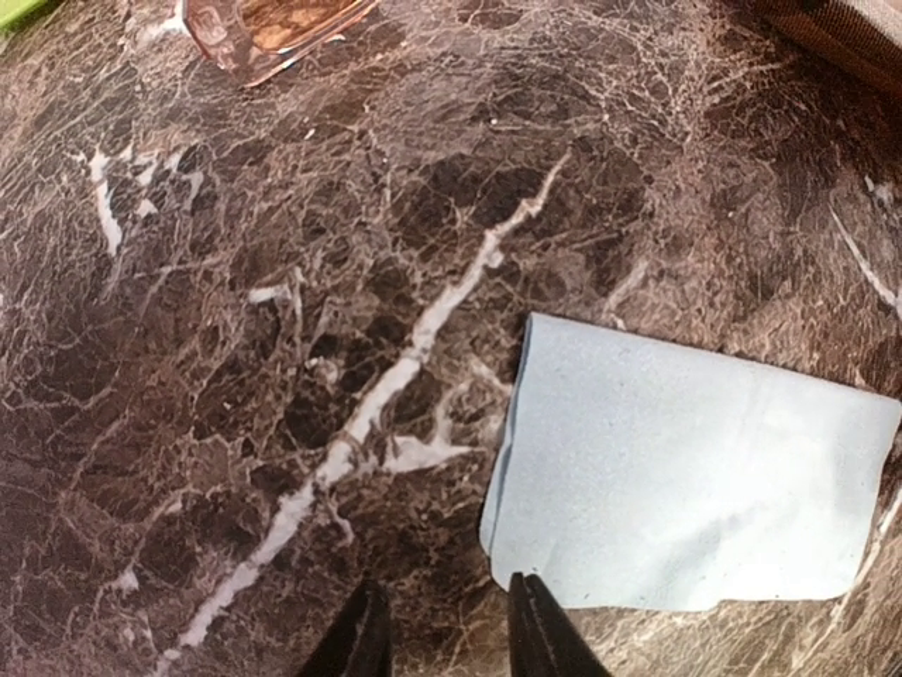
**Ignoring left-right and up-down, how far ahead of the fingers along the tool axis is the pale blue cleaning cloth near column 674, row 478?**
~0.026 m

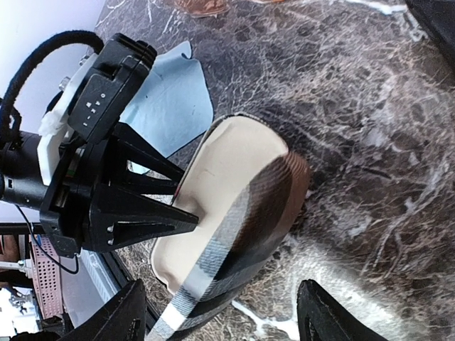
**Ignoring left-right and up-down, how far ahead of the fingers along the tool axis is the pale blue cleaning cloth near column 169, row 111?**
~0.176 m

